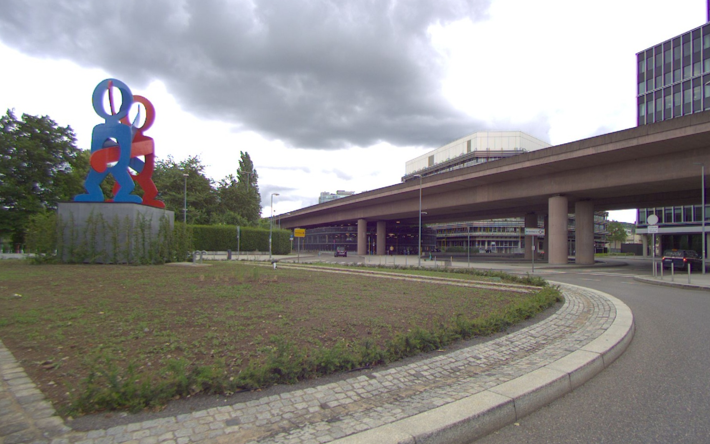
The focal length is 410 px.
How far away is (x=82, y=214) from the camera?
16.2 metres

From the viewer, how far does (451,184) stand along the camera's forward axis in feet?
200

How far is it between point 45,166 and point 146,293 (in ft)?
144

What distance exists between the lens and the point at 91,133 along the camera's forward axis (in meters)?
17.1

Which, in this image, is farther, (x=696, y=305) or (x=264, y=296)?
(x=696, y=305)

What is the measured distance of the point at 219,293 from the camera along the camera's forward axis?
8590mm

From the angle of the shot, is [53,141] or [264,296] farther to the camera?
[53,141]

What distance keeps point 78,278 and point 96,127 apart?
30.0 ft

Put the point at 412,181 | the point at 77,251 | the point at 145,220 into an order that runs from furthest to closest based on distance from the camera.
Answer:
the point at 412,181, the point at 145,220, the point at 77,251

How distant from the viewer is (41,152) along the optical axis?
4227cm

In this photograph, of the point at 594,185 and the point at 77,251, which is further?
the point at 594,185

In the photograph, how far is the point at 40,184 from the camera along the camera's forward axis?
150ft

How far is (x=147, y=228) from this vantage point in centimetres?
1642

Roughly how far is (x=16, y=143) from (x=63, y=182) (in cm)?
571

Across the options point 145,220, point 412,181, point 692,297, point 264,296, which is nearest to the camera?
point 264,296

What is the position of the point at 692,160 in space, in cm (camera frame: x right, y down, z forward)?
(2873, -498, 3475)

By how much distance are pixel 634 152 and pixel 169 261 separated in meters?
40.8

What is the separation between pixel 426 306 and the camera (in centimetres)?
795

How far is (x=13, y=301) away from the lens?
24.7ft

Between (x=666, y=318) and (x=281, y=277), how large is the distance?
929cm

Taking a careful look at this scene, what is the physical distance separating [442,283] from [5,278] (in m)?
11.6

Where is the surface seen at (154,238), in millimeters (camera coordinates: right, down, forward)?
(-7983, 623, 16442)

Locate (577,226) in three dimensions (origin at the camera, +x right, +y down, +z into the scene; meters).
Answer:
(26.57, 0.51, 48.68)
